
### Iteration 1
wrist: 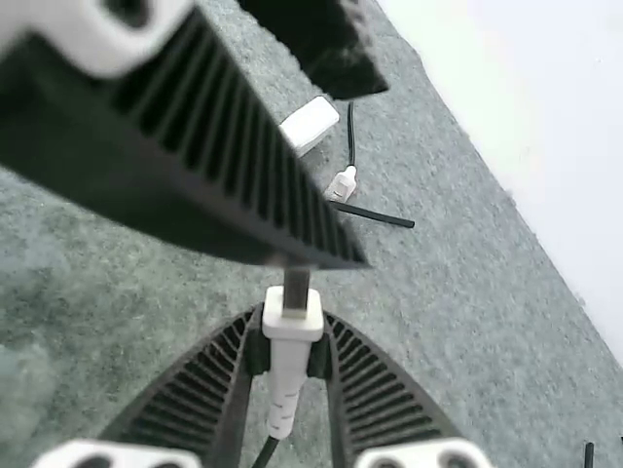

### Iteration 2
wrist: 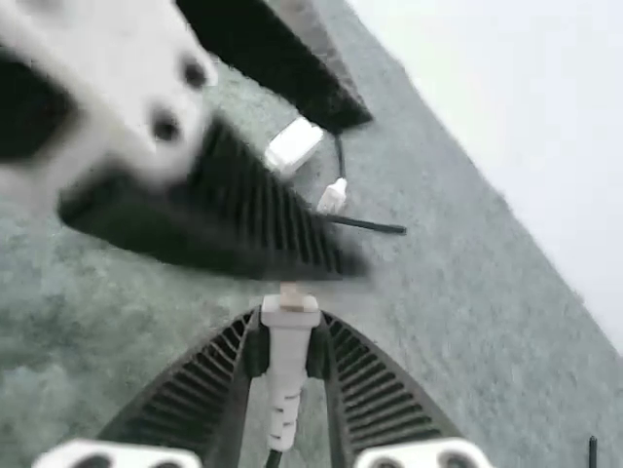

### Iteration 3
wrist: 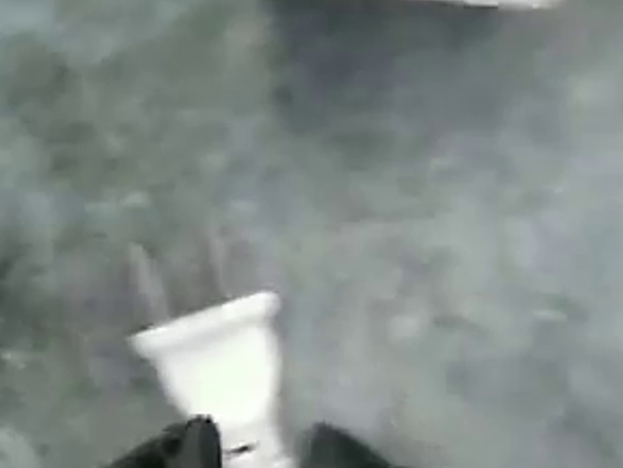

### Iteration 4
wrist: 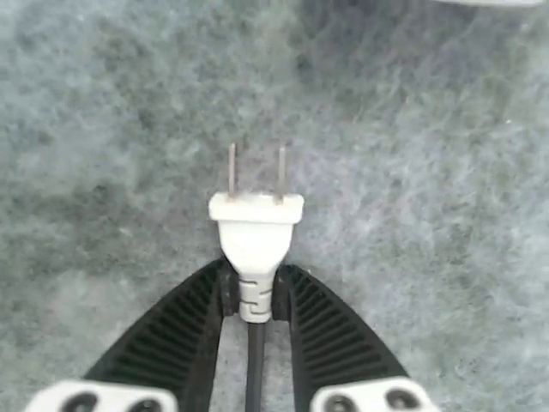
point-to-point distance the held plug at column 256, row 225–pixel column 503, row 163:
71 mm
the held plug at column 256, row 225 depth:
106 mm
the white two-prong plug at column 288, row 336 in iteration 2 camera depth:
110 mm
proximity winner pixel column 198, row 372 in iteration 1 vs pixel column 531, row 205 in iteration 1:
Pixel column 198, row 372 in iteration 1
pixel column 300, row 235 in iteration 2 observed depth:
89 mm
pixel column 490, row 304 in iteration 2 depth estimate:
359 mm
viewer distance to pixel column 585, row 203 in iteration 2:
417 mm
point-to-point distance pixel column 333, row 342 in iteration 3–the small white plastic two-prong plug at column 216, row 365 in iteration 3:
23 mm
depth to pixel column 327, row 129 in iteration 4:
102 mm
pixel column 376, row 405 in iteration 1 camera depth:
85 mm
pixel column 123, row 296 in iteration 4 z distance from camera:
118 mm
